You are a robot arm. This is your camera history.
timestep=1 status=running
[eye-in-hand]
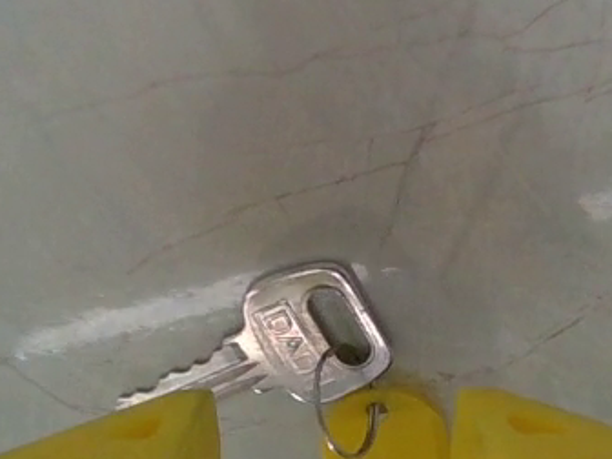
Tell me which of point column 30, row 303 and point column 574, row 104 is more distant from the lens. Point column 30, row 303
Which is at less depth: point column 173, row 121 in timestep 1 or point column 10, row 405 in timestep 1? Point column 173, row 121 in timestep 1
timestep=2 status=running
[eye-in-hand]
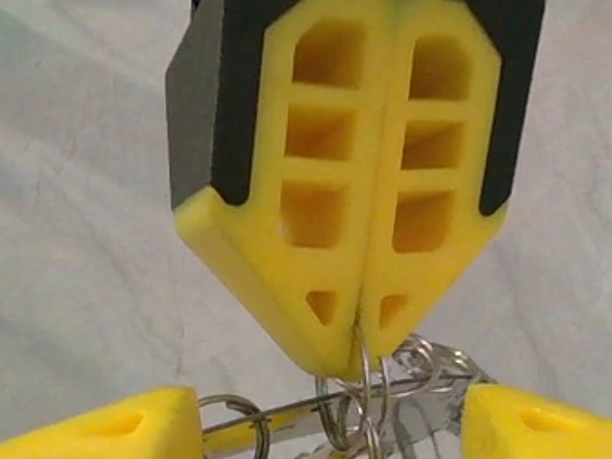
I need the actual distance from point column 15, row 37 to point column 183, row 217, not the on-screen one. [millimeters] 349 mm
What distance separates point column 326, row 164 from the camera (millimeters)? 105 mm
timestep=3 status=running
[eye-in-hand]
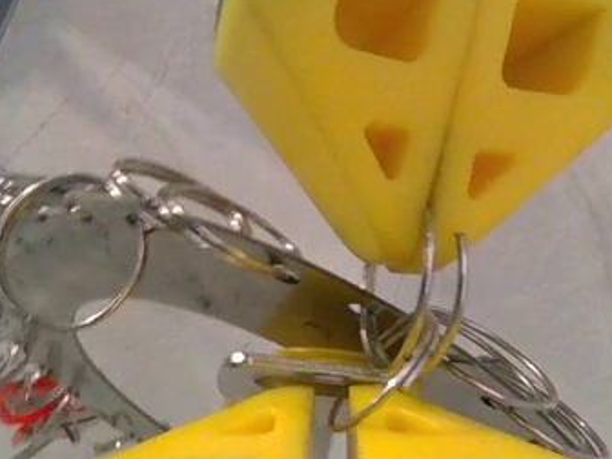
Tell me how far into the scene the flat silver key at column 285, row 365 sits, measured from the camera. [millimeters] 105 mm
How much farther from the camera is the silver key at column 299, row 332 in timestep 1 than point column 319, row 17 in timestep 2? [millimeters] 23 mm
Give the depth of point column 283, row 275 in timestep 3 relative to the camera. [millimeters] 108 mm
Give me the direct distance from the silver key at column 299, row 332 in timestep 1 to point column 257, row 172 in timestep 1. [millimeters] 28 mm
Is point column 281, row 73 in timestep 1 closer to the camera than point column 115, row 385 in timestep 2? Yes
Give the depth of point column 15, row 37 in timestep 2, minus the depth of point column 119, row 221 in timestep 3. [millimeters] 302 mm
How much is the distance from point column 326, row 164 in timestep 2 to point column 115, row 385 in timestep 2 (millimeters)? 255 mm
